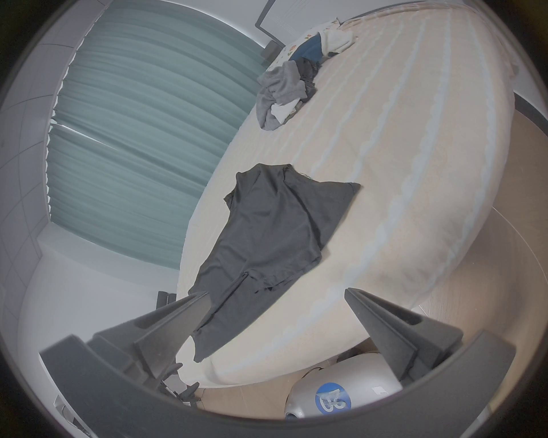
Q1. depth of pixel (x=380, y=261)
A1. It's roughly 12.4cm from the lens.

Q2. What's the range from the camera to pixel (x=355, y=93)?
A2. The camera is 21.7cm from pixel (x=355, y=93).

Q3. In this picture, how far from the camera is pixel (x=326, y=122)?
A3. I'd estimate 26.2cm.

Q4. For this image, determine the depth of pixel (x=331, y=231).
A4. It's about 17.8cm away.

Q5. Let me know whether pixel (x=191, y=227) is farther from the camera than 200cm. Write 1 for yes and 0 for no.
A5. 0

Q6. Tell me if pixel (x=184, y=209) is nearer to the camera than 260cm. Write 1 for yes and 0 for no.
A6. 1

